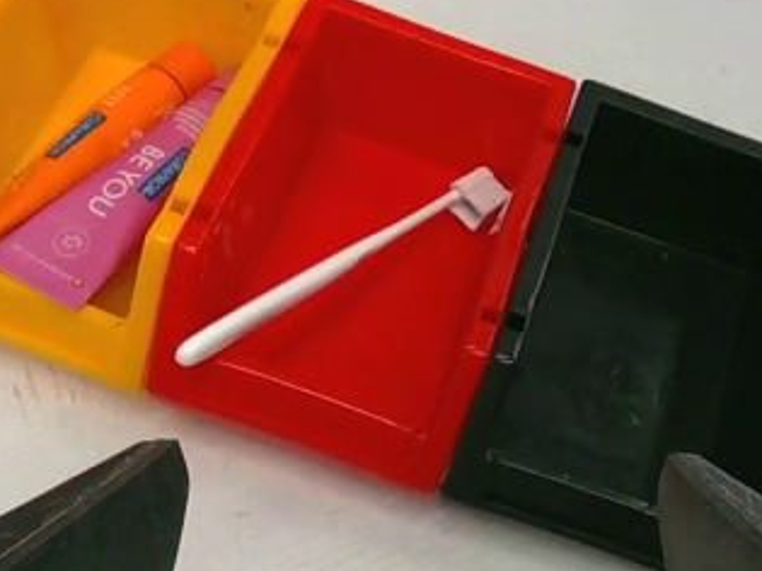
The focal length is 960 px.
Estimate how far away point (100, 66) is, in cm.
45.2
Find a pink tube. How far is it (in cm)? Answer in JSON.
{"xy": [71, 247], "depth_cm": 37.3}
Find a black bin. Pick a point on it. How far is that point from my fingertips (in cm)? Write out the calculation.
Where the fingertips would meet: at (417, 471), depth ≈ 14.9 cm
Black bin: at (673, 289), depth ≈ 45.3 cm
Forward = object depth − fingertip depth = 45.3 − 14.9 = 30.4 cm
Right of the fingertips ≈ 11.1 cm
Down from the fingertips ≈ -5.2 cm
Distance = √(forward² + right² + down²) = √(30.4² + 11.1² + (-5.2)²) = 32.8 cm
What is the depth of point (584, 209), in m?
0.459
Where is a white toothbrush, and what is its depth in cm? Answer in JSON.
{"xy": [480, 194], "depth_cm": 44.2}
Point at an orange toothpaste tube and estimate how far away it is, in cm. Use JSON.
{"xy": [182, 66], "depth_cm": 43.0}
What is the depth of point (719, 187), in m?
0.420
